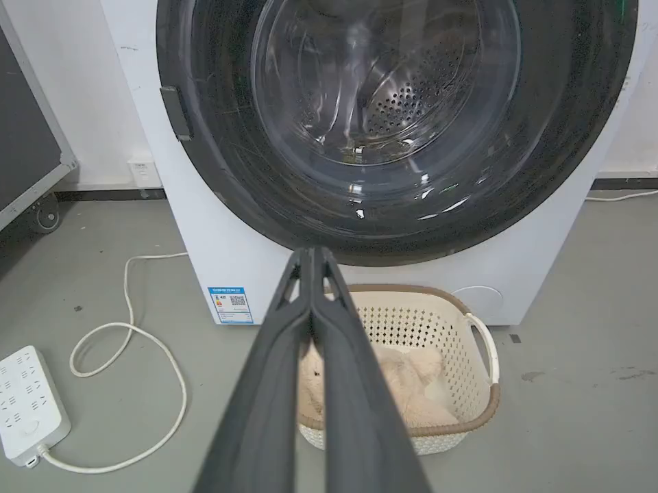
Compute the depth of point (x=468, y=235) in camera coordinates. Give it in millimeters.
Looks like 460 millimeters.
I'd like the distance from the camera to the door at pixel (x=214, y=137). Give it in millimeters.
399 millimeters.
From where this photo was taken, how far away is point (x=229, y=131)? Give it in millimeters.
Roughly 401 millimeters.
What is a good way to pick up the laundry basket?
Grasp it by its side handle
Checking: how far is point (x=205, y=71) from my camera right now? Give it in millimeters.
About 361 millimeters.
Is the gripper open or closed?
Closed
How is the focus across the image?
The washing machine and floor are fairly clear, while the nearest parts of the gripper are blurry.
